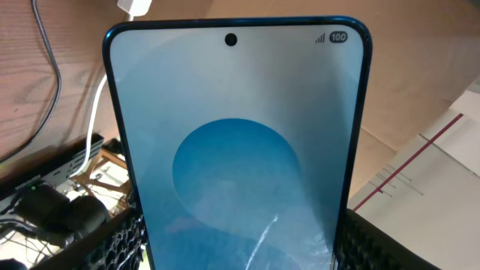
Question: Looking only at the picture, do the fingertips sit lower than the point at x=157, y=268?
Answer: No.

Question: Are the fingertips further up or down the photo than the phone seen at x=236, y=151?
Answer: The fingertips are further down in the photo.

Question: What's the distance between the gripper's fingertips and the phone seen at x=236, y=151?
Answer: I estimate 3.1 centimeters.

